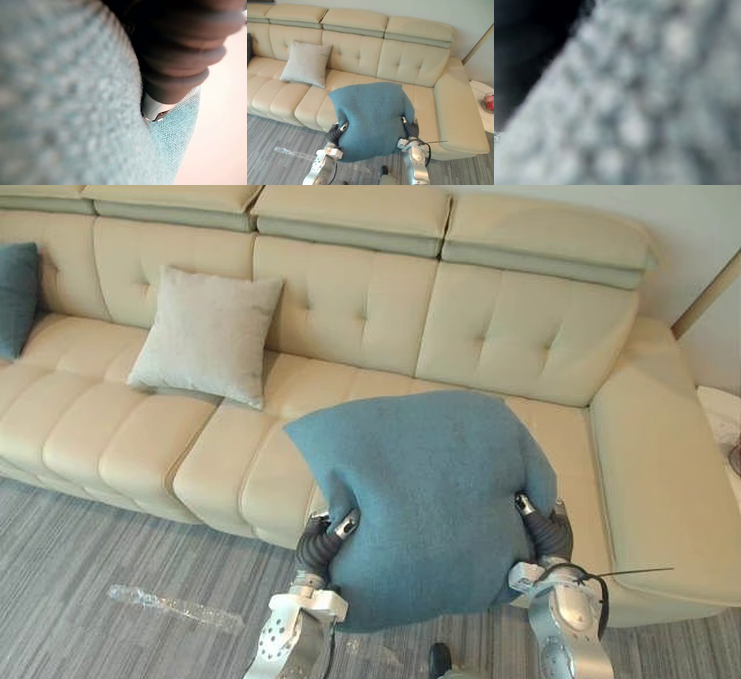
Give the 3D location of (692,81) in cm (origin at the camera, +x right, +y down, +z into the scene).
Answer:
(1.6, -0.2, 5.1)

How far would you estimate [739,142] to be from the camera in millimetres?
45

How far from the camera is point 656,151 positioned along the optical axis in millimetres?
50

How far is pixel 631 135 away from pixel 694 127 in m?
0.014

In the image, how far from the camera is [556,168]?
0.043 metres

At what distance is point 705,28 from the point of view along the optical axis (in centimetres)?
5.2

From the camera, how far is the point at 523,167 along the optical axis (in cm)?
4.4

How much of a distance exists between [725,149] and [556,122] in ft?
0.106

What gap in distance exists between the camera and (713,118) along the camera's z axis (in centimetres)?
4.8

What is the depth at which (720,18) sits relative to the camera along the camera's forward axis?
5.0 cm

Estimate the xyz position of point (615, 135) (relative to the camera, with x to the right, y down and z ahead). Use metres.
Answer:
(0.000, 0.010, 0.055)

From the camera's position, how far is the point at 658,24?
59 mm

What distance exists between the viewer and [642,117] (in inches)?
2.11

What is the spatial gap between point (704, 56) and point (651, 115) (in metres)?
0.017

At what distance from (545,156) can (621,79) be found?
25 mm

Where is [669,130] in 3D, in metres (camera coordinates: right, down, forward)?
(0.011, 0.008, 0.051)
